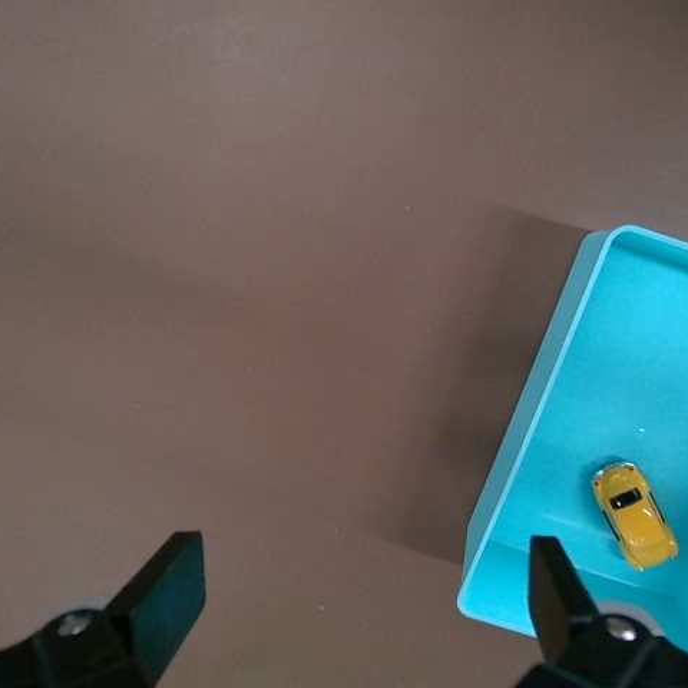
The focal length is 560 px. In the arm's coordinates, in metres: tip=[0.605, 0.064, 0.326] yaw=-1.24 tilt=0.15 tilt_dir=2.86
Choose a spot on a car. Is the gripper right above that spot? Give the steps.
Car: at (634, 516)
Where the gripper would land: (424, 324)
Offset right in the picture: about 0.182 m
Offset up in the picture: about -0.162 m
Picture right, in the arm's axes = (cos(yaw), sin(yaw)) = (cos(-1.24), sin(-1.24)) = (0.325, -0.946)
Picture up, in the arm's axes = (-sin(yaw), cos(yaw)) = (0.946, 0.325)
Move = offset right * picture right + offset up * picture up = 0.182 * (0.325, -0.946) + (-0.162) * (0.946, 0.325) = (-0.094, -0.225) m
Goal = tip + move = (0.605, 0.064) + (-0.094, -0.225) = (0.511, -0.161) m
Length of the move = sqrt((-0.094)^2 + (-0.225)^2) = 0.244 m
Lined up (within 0.02 m)? 0.244 >= 0.02, so no
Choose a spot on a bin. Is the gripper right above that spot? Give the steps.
Bin: at (533, 416)
Where the gripper would land: (424, 324)
Offset right in the picture: about 0.082 m
Offset up in the picture: about -0.046 m
Picture right, in the arm's axes = (cos(yaw), sin(yaw)) = (cos(-1.24), sin(-1.24)) = (0.325, -0.946)
Picture up, in the arm's axes = (-sin(yaw), cos(yaw)) = (0.946, 0.325)
Move = offset right * picture right + offset up * picture up = 0.082 * (0.325, -0.946) + (-0.046) * (0.946, 0.325) = (-0.017, -0.093) m
Goal = tip + move = (0.605, 0.064) + (-0.017, -0.093) = (0.588, -0.029) m
Length of the move = sqrt((-0.017)^2 + (-0.093)^2) = 0.095 m
Lined up (within 0.02 m)? 0.095 >= 0.02, so no
